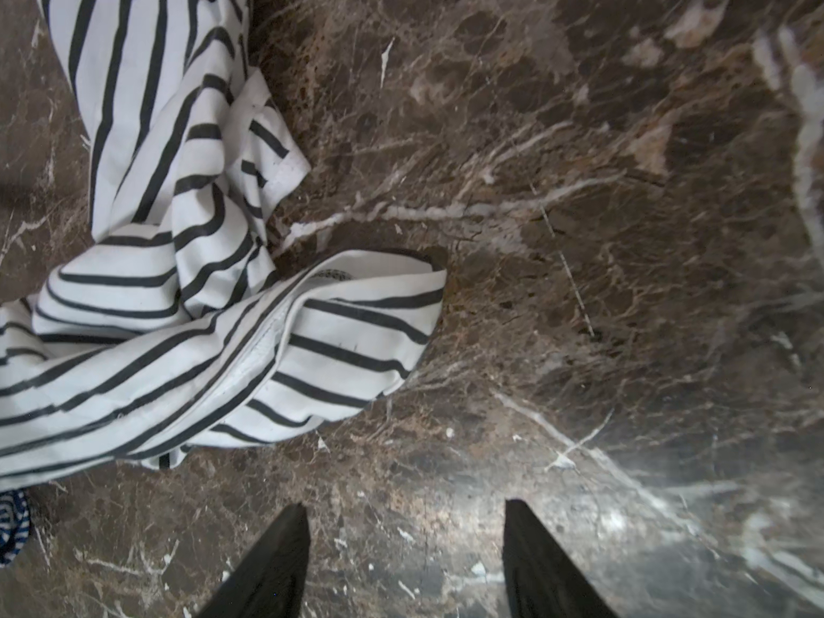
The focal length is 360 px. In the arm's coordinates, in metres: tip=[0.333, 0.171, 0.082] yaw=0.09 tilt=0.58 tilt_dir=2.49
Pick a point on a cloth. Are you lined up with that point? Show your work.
Cloth: at (166, 349)
Going straight down, the gripper lands at: (474, 431)
Error right in the image ≈ -0.140 m
Error up in the image ≈ 0.028 m
Image right, in the arm's axes = (cos(yaw), sin(yaw)) = (cos(0.09), sin(0.09)) = (0.996, 0.090)
Image up, in the arm's axes = (-sin(yaw), cos(yaw)) = (-0.090, 0.996)
Move = error right × image right + error up × image up = -0.140 × (0.996, 0.090) + 0.028 × (-0.090, 0.996) = (-0.142, 0.015) m
New position = tip + move = (0.333, 0.171) + (-0.142, 0.015) = (0.191, 0.186) m
Distance to move = √((-0.142)² + 0.015²) = 0.143 m
Lined up (within 0.02 m)? 0.143 ≥ 0.02, so no
